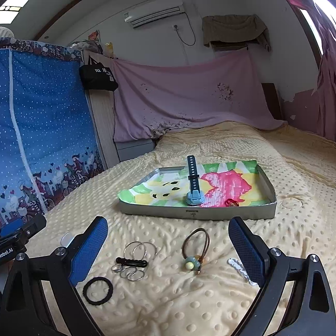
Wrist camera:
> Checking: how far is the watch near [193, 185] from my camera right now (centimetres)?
About 33.0 centimetres.
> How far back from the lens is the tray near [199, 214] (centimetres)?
About 28.2 centimetres.
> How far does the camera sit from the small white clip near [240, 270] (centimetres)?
About 15.6 centimetres.
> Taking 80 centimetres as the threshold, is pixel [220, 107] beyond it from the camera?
Yes.
